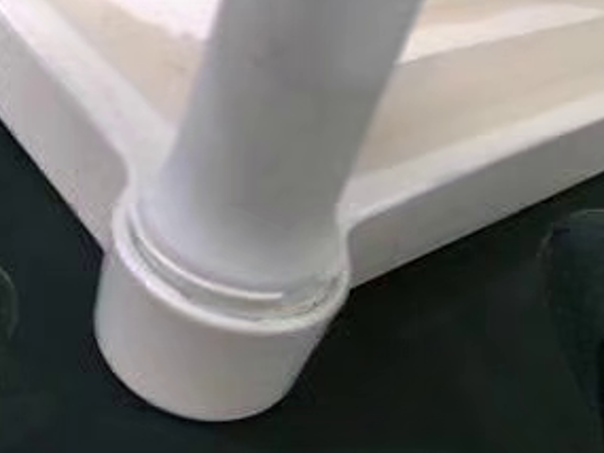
Prompt: Work out how far pixel column 439, row 303 is from the camera's viewpoint.
Response: Along the camera's viewing axis, pixel column 439, row 303 is 0.244 meters out.

Prompt: whats closer to the camera pixel column 422, row 257 or pixel column 37, row 392
Response: When pixel column 422, row 257 and pixel column 37, row 392 are compared by distance to the camera, the closer is pixel column 37, row 392.

Prompt: Could you estimate how far pixel column 276, row 246 is from the camera?
Response: Pixel column 276, row 246 is at a depth of 0.179 meters.

Prompt: Which of these two is further from the camera: pixel column 172, row 420, pixel column 13, row 157?
Response: In this photo, of pixel column 172, row 420 and pixel column 13, row 157, the more distant one is pixel column 13, row 157.

Prompt: How far is pixel column 422, row 257 from pixel column 439, row 303?
Response: A straight line from pixel column 422, row 257 to pixel column 439, row 303 would be 0.020 meters long.

Prompt: how far away is pixel column 210, row 337 from the camera in this shot
Response: From the viewpoint of this photo, pixel column 210, row 337 is 0.178 meters away.

